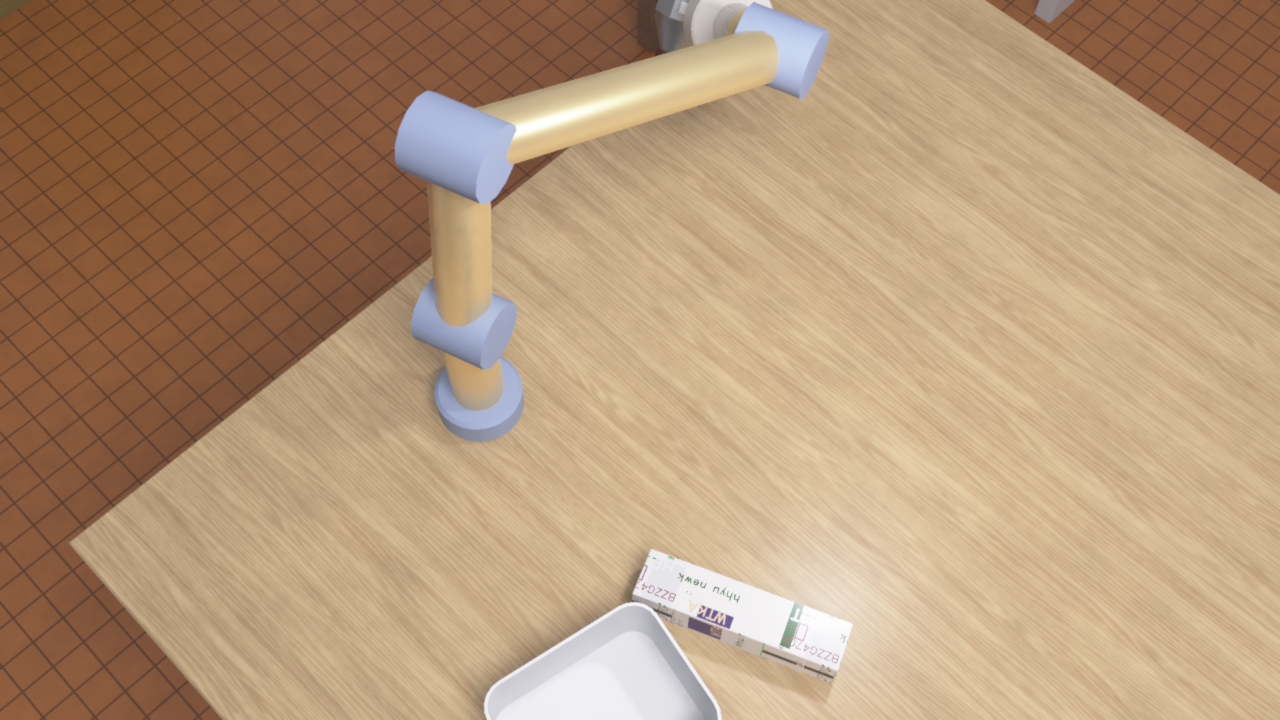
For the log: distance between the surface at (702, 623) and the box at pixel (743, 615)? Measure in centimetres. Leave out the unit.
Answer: 3.7
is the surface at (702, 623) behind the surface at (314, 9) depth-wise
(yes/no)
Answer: No.
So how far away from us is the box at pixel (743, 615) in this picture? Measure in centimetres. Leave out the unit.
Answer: 119.0
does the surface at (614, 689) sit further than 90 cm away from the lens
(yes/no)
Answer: Yes.
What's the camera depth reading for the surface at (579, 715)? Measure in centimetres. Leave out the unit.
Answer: 118.3
